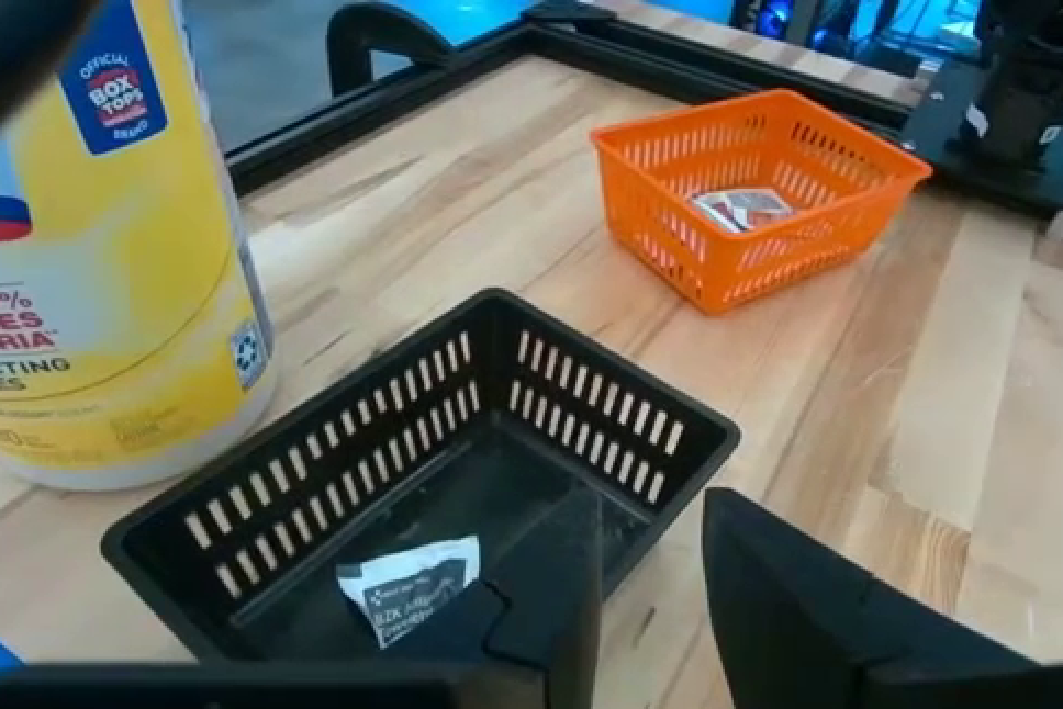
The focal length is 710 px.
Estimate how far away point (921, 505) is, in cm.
29.4
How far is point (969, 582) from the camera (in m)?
0.270
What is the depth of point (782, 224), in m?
0.337
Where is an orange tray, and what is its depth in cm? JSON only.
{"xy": [765, 152], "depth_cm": 45.8}
